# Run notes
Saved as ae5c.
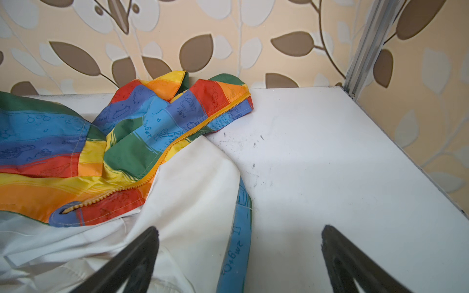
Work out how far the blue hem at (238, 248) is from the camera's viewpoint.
About 16.1 cm.
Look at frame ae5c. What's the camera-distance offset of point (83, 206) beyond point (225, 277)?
Approximately 3.1 cm.
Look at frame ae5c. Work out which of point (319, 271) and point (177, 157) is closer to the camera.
Closer: point (319, 271)
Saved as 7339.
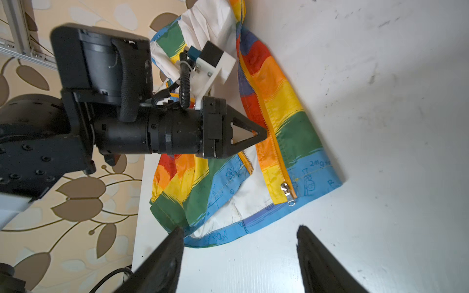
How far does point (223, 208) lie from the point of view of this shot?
Around 29.0 cm.
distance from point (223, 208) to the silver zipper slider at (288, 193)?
My estimate is 12.6 cm.
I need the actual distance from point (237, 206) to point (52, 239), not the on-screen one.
About 71.7 cm apart.
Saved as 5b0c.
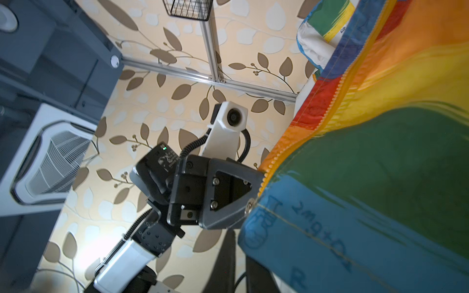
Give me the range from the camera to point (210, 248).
About 70.6 cm.
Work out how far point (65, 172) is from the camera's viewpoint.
Its depth is about 180.8 cm.
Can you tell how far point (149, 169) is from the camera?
It's 24.6 cm away.
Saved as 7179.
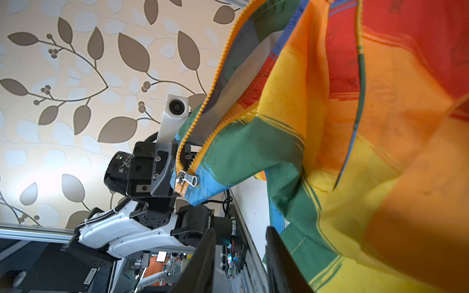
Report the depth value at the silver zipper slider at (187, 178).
Approximately 15.9 cm.
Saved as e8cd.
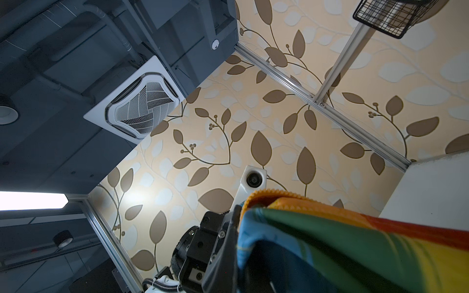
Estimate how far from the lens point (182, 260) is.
Point (182, 260) sits about 25.4 cm away.
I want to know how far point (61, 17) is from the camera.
The depth is 117.4 cm.
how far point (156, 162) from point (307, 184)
Close to 68.8 cm.
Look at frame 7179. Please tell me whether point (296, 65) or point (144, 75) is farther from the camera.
Point (144, 75), by depth.
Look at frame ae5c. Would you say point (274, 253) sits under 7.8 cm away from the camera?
Nope.
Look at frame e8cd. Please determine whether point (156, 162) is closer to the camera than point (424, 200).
Nope.
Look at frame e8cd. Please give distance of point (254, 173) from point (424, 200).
Straight line: 54.9 cm.
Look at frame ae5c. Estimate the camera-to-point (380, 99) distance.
The camera is 34.1 cm from point (380, 99).
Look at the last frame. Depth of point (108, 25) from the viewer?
147.5 cm, roughly.
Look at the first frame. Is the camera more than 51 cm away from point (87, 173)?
Nope.
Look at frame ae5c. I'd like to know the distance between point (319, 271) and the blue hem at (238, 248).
Looks like 9.6 cm.
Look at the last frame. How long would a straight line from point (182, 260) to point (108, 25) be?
Around 200.7 cm, point to point.
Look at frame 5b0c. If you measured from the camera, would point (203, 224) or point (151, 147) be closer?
The nearer one is point (203, 224).
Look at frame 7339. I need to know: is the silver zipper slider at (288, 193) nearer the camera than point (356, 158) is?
Nope.
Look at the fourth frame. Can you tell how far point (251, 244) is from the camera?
About 33.4 cm from the camera.
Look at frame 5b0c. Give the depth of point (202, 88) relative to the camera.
Roughly 87.7 cm.
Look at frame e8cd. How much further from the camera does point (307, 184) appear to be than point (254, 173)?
I'd say 43.6 cm.
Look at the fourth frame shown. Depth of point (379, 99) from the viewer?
10.4 cm.
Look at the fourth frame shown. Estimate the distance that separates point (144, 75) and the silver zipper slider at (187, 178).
That's roughly 66.1 cm.
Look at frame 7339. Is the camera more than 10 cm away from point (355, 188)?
Yep.
